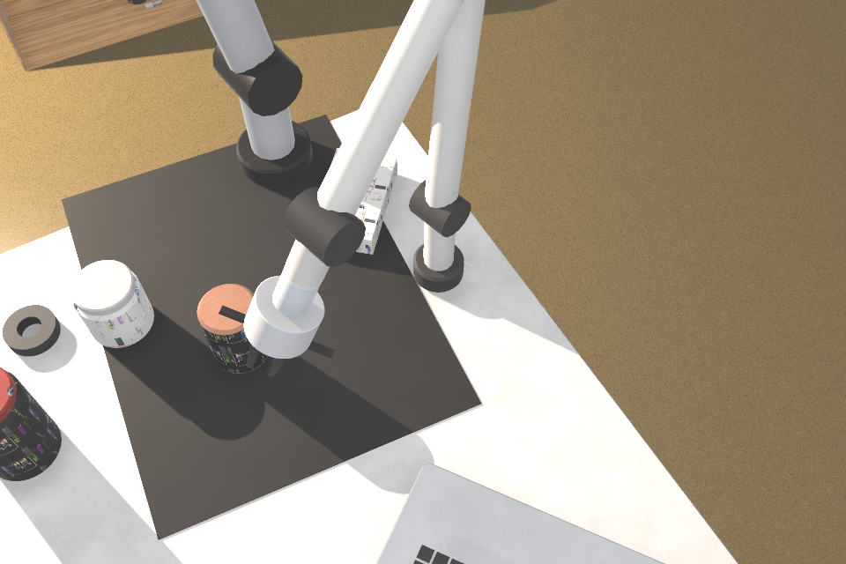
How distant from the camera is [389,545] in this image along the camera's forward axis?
995mm

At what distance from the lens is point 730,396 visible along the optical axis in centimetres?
190.3

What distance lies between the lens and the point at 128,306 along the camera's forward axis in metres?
1.094

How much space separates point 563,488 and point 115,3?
222.2 cm

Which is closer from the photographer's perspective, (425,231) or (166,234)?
(425,231)

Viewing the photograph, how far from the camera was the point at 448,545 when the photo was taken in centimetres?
99.5

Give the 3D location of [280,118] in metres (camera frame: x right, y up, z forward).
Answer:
(-0.203, 0.234, 1.228)

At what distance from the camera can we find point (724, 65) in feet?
8.138

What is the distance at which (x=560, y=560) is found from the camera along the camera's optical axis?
0.986m

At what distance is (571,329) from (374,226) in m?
0.903

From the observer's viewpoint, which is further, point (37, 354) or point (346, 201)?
point (37, 354)

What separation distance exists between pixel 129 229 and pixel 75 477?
0.377m

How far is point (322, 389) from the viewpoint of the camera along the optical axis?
1.116m

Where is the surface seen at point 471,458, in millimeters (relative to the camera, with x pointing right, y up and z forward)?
(60, -219, 1066)

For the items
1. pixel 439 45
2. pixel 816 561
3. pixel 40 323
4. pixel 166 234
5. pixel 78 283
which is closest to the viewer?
pixel 439 45

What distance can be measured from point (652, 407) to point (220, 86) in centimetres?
146.4

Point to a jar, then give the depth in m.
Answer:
[112,303], 1.076 m

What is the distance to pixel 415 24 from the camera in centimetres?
78.5
